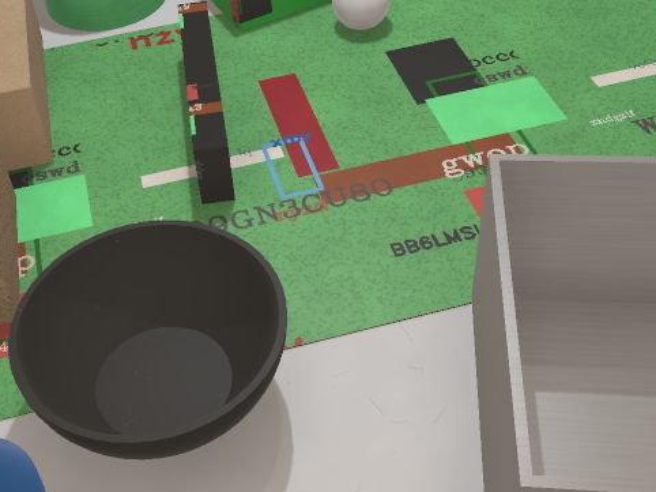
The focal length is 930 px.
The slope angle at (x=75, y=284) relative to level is 70 deg.
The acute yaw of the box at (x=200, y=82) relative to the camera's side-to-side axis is 80 deg.
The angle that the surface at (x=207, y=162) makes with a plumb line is 0 deg.
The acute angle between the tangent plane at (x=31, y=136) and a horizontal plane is 90 deg.
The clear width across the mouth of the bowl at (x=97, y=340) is 12.6 centimeters.
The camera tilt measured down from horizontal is 47 deg.
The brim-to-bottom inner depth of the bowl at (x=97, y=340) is 5.0 centimeters.
